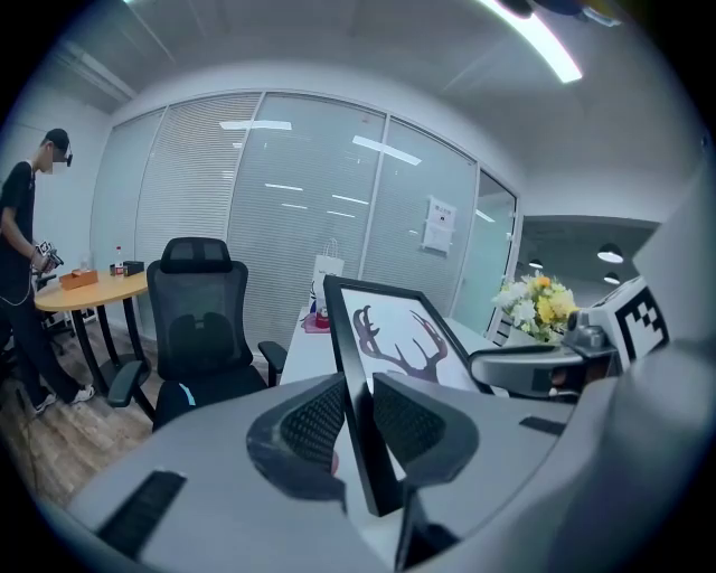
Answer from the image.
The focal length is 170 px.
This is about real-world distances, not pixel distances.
| Euclidean distance the point at [270, 184] to the point at [397, 397] | 151.6 centimeters |
| d_depth(the point at [238, 156], the point at [397, 397]) | 90.6 centimeters |
| the point at [395, 332] distance from the point at [407, 174] | 161.5 centimeters |
| depth at the point at [250, 215] | 113.1 centimeters |
| 3D dist the point at [238, 156] to the point at [338, 197] | 91.6 centimeters |
| which nearer the point at [395, 332] vs the point at [338, 197] | The point at [395, 332] |
